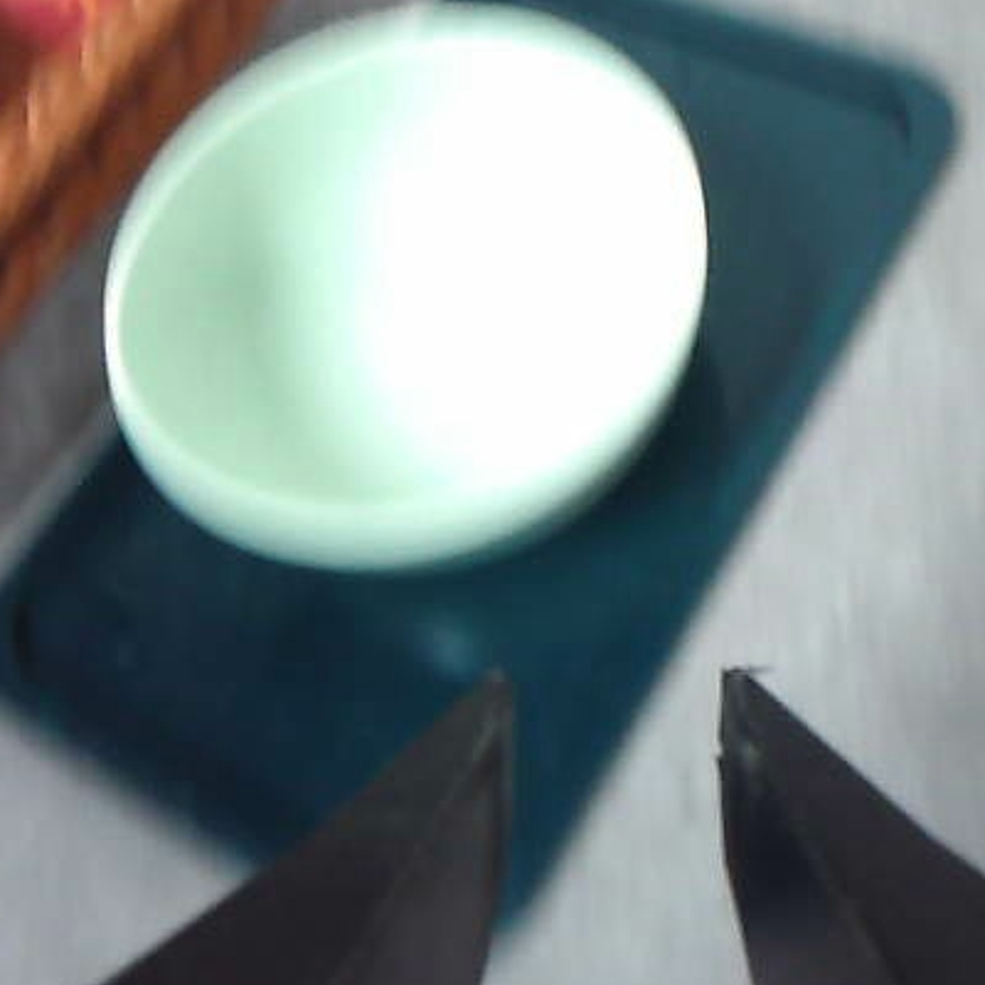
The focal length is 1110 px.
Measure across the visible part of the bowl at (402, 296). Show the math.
Actual size ≈ 12.8 cm
Edges: (107, 286), (703, 286)
Size in pixels = 703 − 107 = 596 px
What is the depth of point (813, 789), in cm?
9.6
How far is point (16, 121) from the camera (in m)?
0.27
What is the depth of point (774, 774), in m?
0.10
